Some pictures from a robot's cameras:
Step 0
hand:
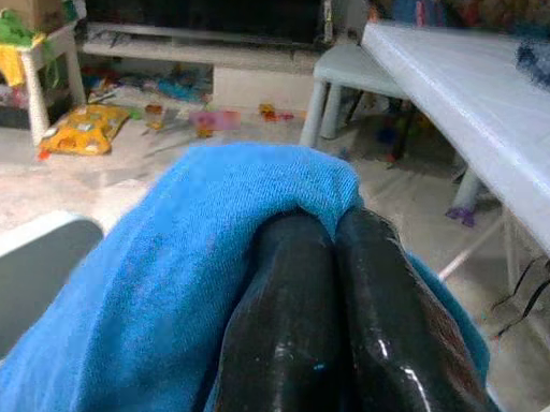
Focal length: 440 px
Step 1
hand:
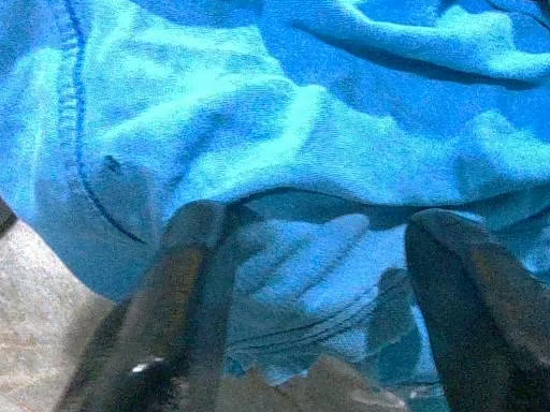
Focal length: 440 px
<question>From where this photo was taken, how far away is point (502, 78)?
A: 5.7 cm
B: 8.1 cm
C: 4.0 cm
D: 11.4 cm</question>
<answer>D</answer>
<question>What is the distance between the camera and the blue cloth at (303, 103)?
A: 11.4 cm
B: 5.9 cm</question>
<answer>A</answer>
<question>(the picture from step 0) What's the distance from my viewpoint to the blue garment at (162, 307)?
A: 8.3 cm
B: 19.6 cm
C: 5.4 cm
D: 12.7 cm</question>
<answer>A</answer>
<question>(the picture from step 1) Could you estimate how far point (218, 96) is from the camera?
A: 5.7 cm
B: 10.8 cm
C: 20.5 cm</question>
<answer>B</answer>
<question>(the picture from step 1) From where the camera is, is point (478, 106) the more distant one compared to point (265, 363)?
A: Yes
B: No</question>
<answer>B</answer>
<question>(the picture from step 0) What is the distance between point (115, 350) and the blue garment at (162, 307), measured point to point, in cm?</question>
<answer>1.1 cm</answer>
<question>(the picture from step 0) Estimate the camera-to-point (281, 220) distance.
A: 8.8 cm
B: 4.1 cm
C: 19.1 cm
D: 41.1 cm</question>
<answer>A</answer>
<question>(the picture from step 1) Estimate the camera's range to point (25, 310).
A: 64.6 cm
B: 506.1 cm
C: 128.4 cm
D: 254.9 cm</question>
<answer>A</answer>
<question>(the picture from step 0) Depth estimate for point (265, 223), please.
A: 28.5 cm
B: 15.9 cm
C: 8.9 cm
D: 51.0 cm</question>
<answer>C</answer>
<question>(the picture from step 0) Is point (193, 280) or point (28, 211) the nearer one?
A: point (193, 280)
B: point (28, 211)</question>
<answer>A</answer>
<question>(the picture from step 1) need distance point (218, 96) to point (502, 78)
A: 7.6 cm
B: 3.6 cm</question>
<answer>A</answer>
